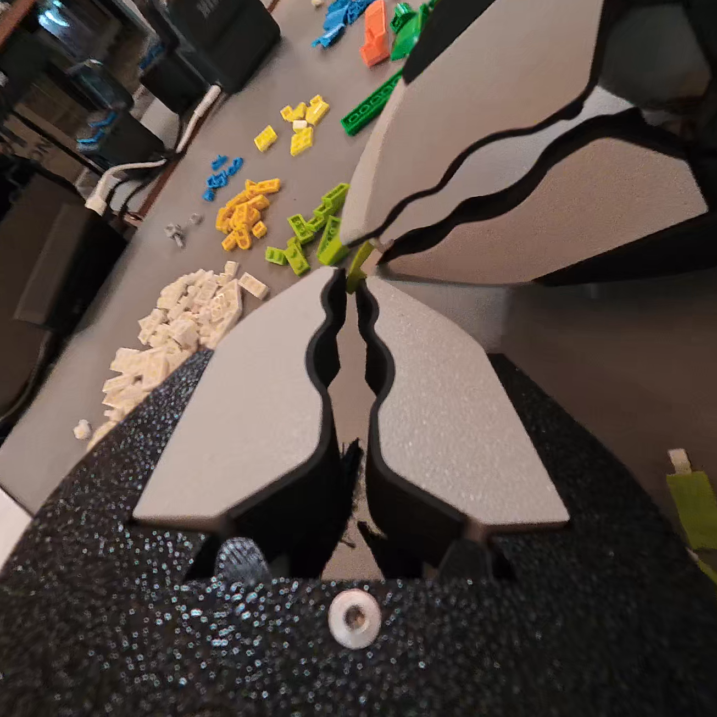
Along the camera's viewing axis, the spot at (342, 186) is 233 mm out.
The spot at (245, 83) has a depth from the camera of 371 mm.
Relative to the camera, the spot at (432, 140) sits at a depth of 104 mm.
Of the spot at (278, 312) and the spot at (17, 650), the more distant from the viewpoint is the spot at (278, 312).
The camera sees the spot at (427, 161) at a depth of 108 mm.
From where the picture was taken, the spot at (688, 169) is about 90 mm away.
